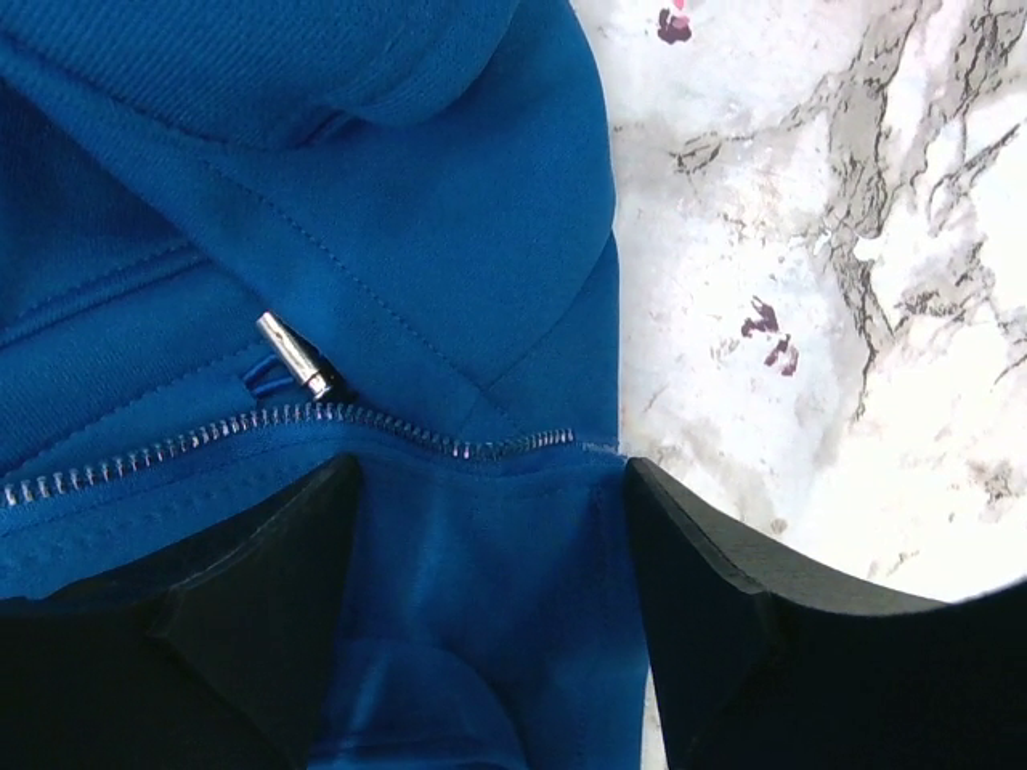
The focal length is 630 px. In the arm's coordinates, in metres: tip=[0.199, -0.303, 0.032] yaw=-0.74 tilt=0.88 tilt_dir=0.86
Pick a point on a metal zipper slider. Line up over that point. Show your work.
Metal zipper slider: at (305, 364)
Spot straight below the gripper: (490, 472)
Offset right in the picture ≈ -0.041 m
Offset up in the picture ≈ 0.025 m
Picture right, in the arm's axes = (cos(yaw), sin(yaw)) = (cos(-0.74), sin(-0.74)) = (0.738, -0.674)
Picture up, in the arm's axes = (-sin(yaw), cos(yaw)) = (0.674, 0.738)
Move = offset right × picture right + offset up × picture up = -0.041 × (0.738, -0.674) + 0.025 × (0.674, 0.738) = (-0.013, 0.046) m
Goal = tip + move = (0.199, -0.303) + (-0.013, 0.046) = (0.186, -0.257) m
Distance to move = √((-0.013)² + 0.046²) = 0.048 m
Lined up before moving (within 0.02 m)? 0.048 ≥ 0.02, so no
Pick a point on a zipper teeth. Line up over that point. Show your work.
Zipper teeth: at (23, 493)
Spot straight below the gripper: (490, 472)
Offset right in the picture ≈ -0.094 m
Offset up in the picture ≈ -0.002 m
Picture right, in the arm's axes = (cos(yaw), sin(yaw)) = (cos(-0.74), sin(-0.74)) = (0.738, -0.674)
Picture up, in the arm's axes = (-sin(yaw), cos(yaw)) = (0.674, 0.738)
Move = offset right × picture right + offset up × picture up = -0.094 × (0.738, -0.674) + (-0.002) × (0.674, 0.738) = (-0.071, 0.062) m
Goal = tip + move = (0.199, -0.303) + (-0.071, 0.062) = (0.128, -0.241) m
Distance to move = √((-0.071)² + 0.062²) = 0.094 m
Lined up before moving (within 0.02 m)? 0.094 ≥ 0.02, so no
